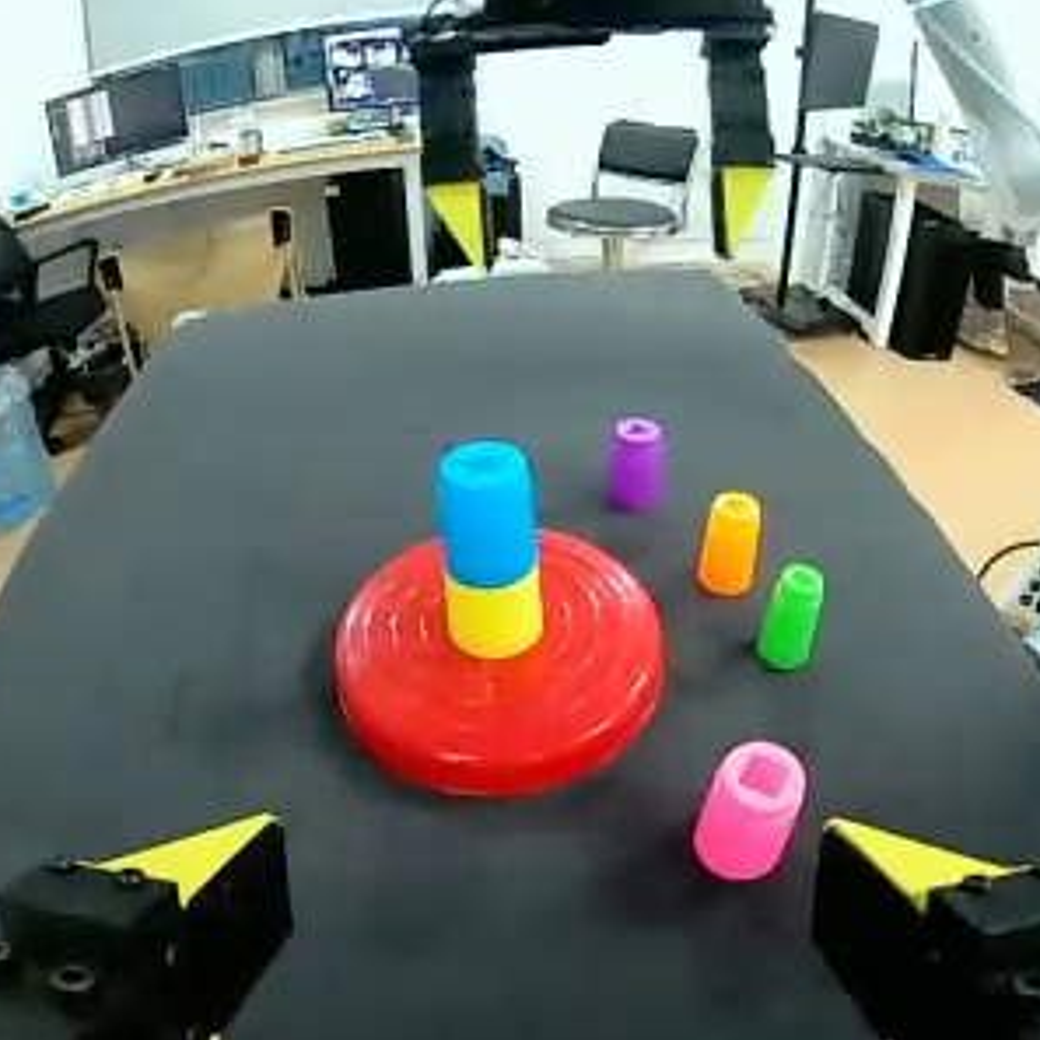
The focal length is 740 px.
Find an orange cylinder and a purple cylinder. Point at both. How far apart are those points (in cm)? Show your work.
Orange cylinder: pixel (737, 520), depth ≈ 40.0 cm
Purple cylinder: pixel (635, 449), depth ≈ 46.4 cm
Difference in the image plane ≈ 6.9 cm
Depth difference = 46.4 - 40.0 = 6.4 cm
Straight-line distance = sqrt(difference in the image plane^2 + depth difference^2) = sqrt(6.9^2 + 6.4^2) = 9.4 cm
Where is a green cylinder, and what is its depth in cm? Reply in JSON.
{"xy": [789, 625], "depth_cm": 36.3}
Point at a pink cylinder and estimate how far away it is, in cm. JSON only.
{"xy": [751, 807], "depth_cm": 26.1}
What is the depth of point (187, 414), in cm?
62.6
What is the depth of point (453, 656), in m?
0.361
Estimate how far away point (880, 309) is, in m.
2.642
